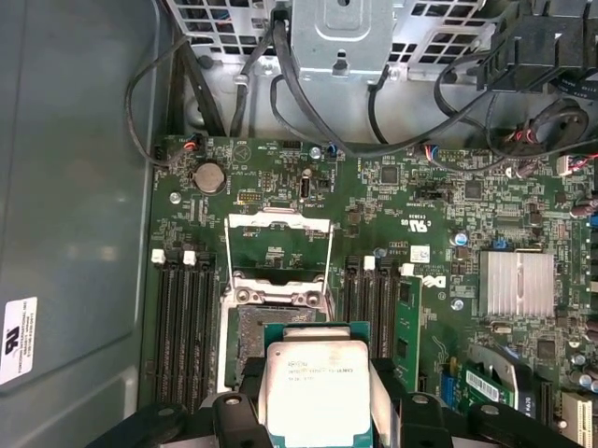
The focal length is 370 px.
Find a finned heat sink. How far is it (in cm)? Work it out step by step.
Pixel: (518, 283)
Opposite edges: (481, 283), (554, 285)
Apparent size = sqrt((554 - 481)**2 + (285 - 283)**2) = 73 px
Real size ~ 4.6 cm
Distance from the camera = focal length * real size / apparent size = 370 * 4.6 / 73 = 23.3 cm
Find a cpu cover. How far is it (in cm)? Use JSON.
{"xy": [280, 221], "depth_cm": 25.2}
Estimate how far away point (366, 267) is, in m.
0.233
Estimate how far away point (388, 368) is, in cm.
14.2
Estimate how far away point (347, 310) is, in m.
0.246
